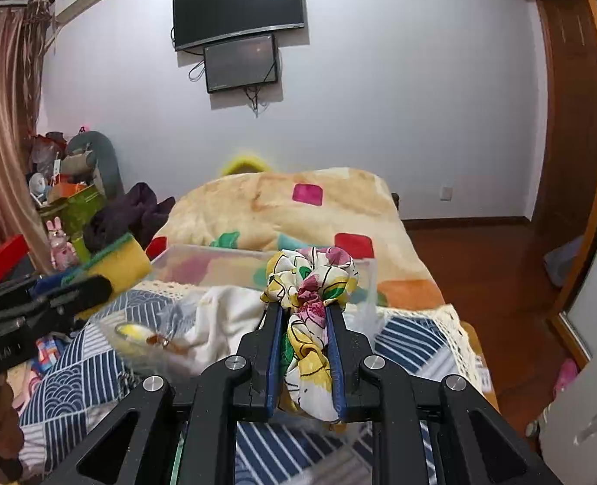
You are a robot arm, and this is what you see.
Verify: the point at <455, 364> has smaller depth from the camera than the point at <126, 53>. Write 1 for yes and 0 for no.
1
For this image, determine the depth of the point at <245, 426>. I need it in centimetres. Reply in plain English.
Relative to the camera, the point at <245, 426> sits at a depth of 18.4 centimeters.
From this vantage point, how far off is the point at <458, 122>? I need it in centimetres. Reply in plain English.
The point at <458, 122> appears at a camera distance of 134.0 centimeters.
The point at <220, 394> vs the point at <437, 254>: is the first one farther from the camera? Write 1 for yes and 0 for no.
0
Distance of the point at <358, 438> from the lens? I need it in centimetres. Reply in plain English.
In this image, the depth of the point at <358, 438> is roughly 16.8 centimeters.
